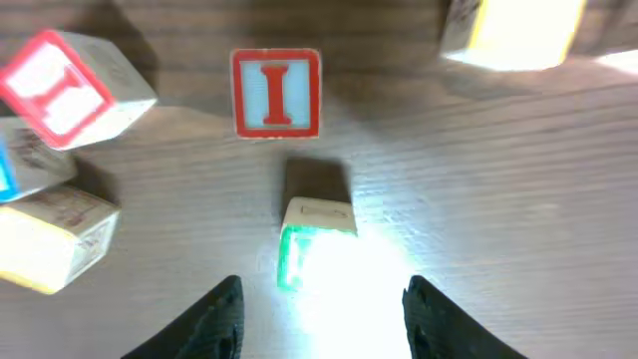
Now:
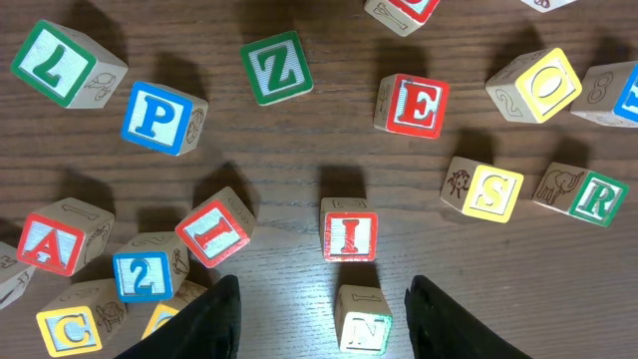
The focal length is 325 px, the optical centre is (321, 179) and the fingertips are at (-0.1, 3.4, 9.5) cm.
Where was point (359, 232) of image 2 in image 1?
[290, 87]
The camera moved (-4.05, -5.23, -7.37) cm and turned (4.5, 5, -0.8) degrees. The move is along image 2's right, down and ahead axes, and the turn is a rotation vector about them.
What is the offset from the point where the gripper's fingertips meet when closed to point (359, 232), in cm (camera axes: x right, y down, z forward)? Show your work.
Same point in image 1: (290, 87)
Lens distortion: small
Without the rotation = (290, 87) rotated by (-4.5, -5, 0.8) degrees = (263, 113)
Disparity in y = 113 − 232 = -119 px
Pixels from centre = 113 − 179 = -66 px
Depth = (focal length × move down − pixels from centre × move ahead) ÷ disparity = (325 × (-5.23) − (-66) × (-7.37)) ÷ (-119) = (-1699.75 − 486.42) ÷ (-119) = -2186.17 ÷ (-119) = 18.4 cm
Right of the camera = (x − centre x) × depth ÷ focal length = (359 − 321) × 18.4 ÷ 325 = 2.2 cm
Down from the camera = (y − centre y) × depth ÷ focal length = (232 − 179) × 18.4 ÷ 325 = 3.0 cm
Offset = (right, down, depth) − fingertips = (2.2, 3.0, 18.4) − (-0.1, 3.4, 9.5) = (2.3, -0.4, 8.9) cm
Is that point where the fingertips would close? no
